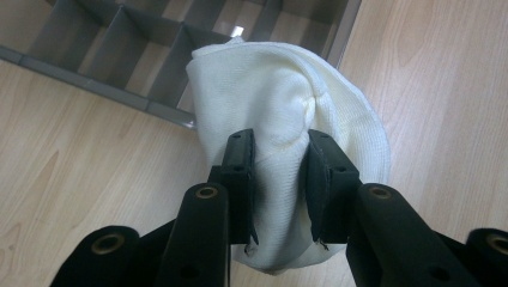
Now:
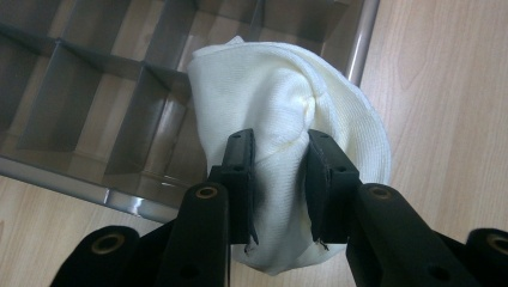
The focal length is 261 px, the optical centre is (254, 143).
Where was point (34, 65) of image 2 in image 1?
[96, 33]
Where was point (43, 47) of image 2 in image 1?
[107, 16]
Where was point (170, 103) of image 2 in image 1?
hidden
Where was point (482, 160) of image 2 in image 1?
[472, 131]
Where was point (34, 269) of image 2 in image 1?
[76, 191]
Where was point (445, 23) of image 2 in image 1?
[442, 13]
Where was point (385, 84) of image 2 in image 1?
[384, 61]
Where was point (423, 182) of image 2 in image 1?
[415, 146]
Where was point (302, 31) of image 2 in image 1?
[315, 14]
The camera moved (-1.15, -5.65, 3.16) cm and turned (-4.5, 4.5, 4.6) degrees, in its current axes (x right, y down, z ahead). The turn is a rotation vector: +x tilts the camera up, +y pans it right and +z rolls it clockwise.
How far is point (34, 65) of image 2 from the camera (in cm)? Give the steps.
Same point in image 1: (96, 33)
Lens distortion: small
Without the rotation = (96, 33) rotated by (4.5, -4.5, -4.6) degrees = (50, 16)
Shift in y = 16 - 65 = -49 px
Pixels from centre = 16 - 143 = -127 px
Depth = (focal length × move down - pixels from centre × move ahead) / shift = (261 × (-5.65) - (-127) × 3.16) / (-49) = (-1474.65 - (-401.32)) / (-49) = -1073.33 / (-49) = 21.9 cm
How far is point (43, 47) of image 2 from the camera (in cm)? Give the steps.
Same point in image 1: (107, 16)
Lens distortion: small
Without the rotation = (107, 16) rotated by (4.5, -4.5, -4.6) degrees = (60, -4)
Shift in y = -4 - 47 = -51 px
Pixels from centre = -4 - 143 = -147 px
Depth = (focal length × move down - pixels from centre × move ahead) / shift = (261 × (-5.65) - (-147) × 3.16) / (-51) = (-1474.65 - (-464.52)) / (-51) = -1010.13 / (-51) = 19.8 cm
